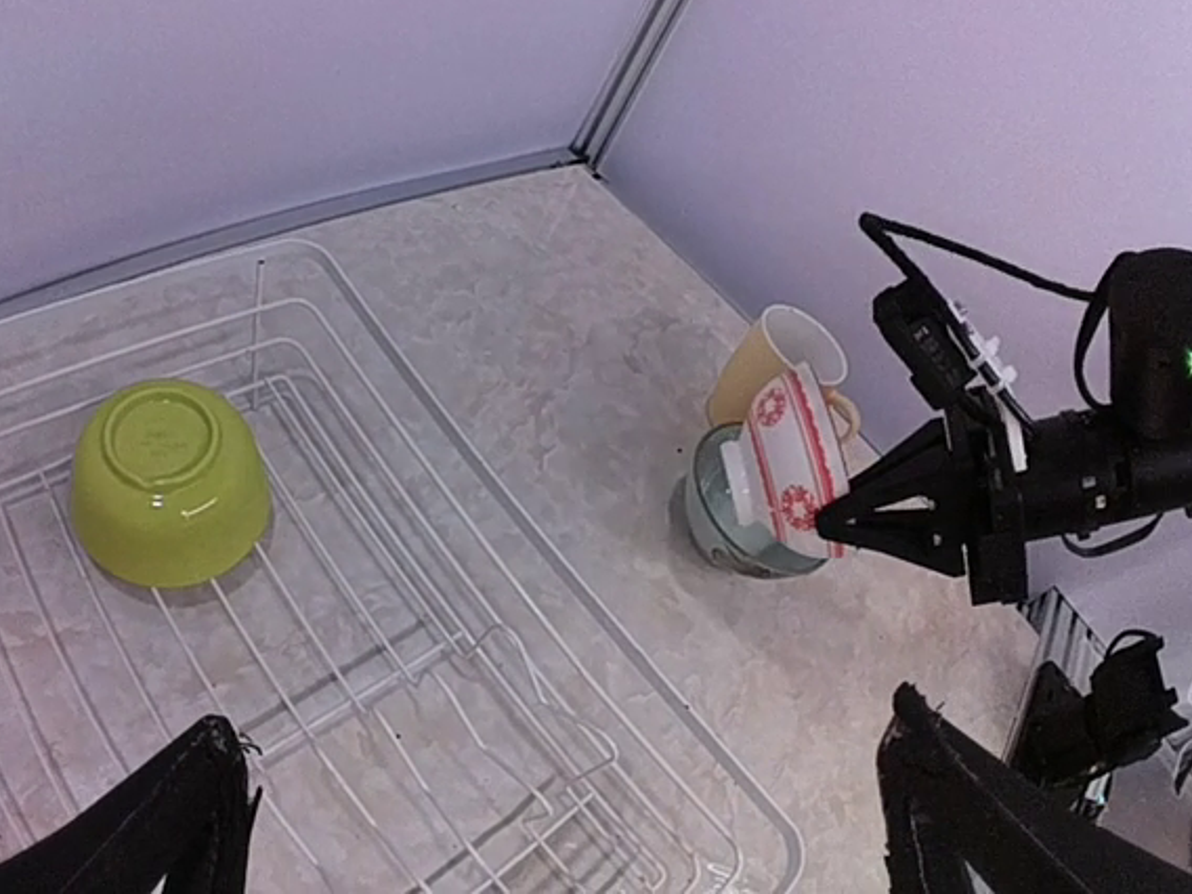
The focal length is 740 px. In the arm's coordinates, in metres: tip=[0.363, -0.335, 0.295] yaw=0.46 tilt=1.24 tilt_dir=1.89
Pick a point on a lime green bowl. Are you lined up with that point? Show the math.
Lime green bowl: at (168, 494)
Going straight down, the gripper lands at: (330, 888)
Gap right in the image: about -0.107 m
Gap up in the image: about 0.152 m
Image right, in the arm's axes = (cos(yaw), sin(yaw)) = (cos(0.46), sin(0.46)) = (0.896, 0.444)
Image up, in the arm's axes = (-sin(yaw), cos(yaw)) = (-0.444, 0.896)
Move = gap right * image right + gap up * image up = -0.107 * (0.896, 0.444) + 0.152 * (-0.444, 0.896) = (-0.163, 0.089) m
Target = tip + move = (0.363, -0.335) + (-0.163, 0.089) = (0.200, -0.246) m
Distance to move = sqrt((-0.163)^2 + 0.089^2) = 0.186 m
Lined up (within 0.02 m)? 0.186 >= 0.02, so no
